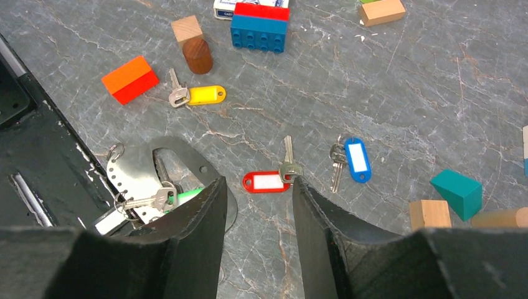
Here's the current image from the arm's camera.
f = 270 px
To get to the orange block near column 132, row 79, must the white label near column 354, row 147 move right or left in the picture?
Answer: left
where is the red tag near column 261, row 182 relative to the orange block near column 132, row 79 in camera left/right, up/down, forward/back terms? In inches, please. Positive means right and up and forward.
Answer: [5.4, -4.3, -0.6]
Measured from the orange block near column 132, row 79, is the white label up or down in the camera frame?
Answer: down
Does a forward move of 1.8 inches take the gripper's fingertips past the white label? (Y/N)
Answer: N
